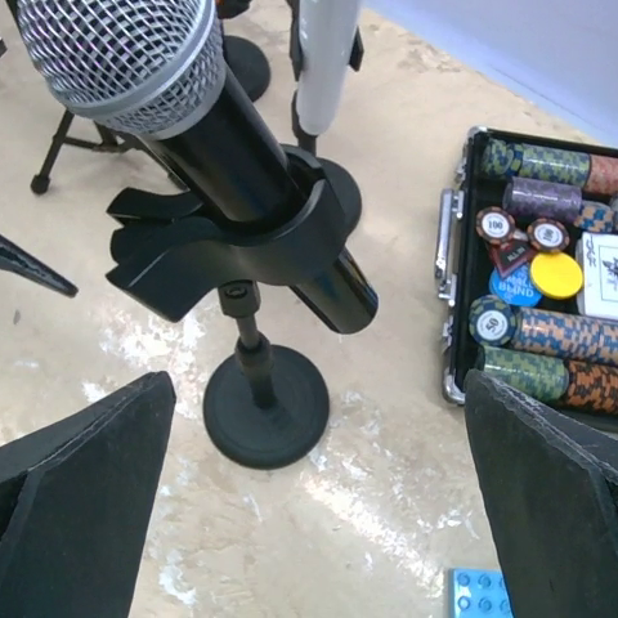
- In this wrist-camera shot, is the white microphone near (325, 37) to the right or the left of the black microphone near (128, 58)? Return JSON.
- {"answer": "right"}
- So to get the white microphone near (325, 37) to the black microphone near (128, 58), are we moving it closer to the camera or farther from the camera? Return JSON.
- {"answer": "closer"}
